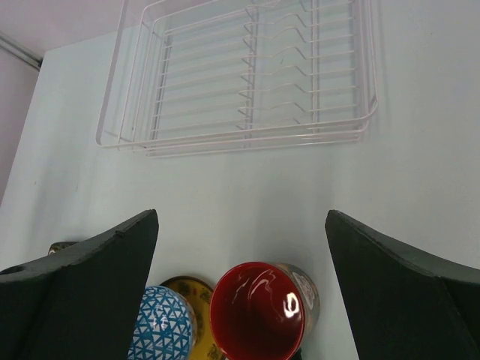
quick one: x, y, z of the mug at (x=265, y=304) from the camera in cm? axes x right, y up, z backward. (3.0, -16.2, -38.8)
